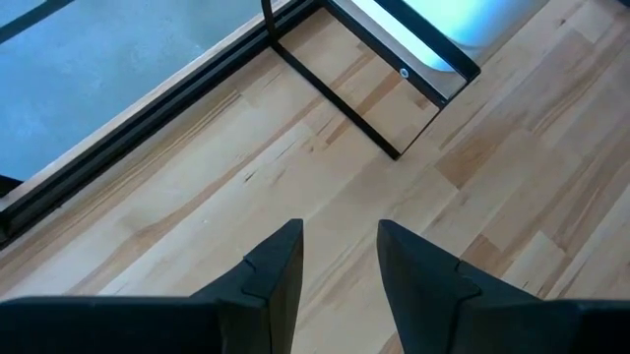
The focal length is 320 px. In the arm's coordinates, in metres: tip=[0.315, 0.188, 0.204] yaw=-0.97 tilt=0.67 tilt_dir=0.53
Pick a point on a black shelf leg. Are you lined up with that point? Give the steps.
Black shelf leg: pixel (333, 95)
Spot straight below the gripper: (317, 267)
Error right in the image ≈ 0.019 m
Error up in the image ≈ 0.192 m
Image right, in the arm's axes = (cos(yaw), sin(yaw)) = (cos(-0.97), sin(-0.97)) = (0.565, -0.825)
Image up, in the arm's axes = (-sin(yaw), cos(yaw)) = (0.825, 0.565)
Move = error right × image right + error up × image up = 0.019 × (0.565, -0.825) + 0.192 × (0.825, 0.565) = (0.169, 0.093) m
New position = tip + move = (0.315, 0.188) + (0.169, 0.093) = (0.484, 0.281) m
Length of the move = √(0.169² + 0.093²) = 0.193 m
Lined up (within 0.02 m)? 0.193 ≥ 0.02, so no
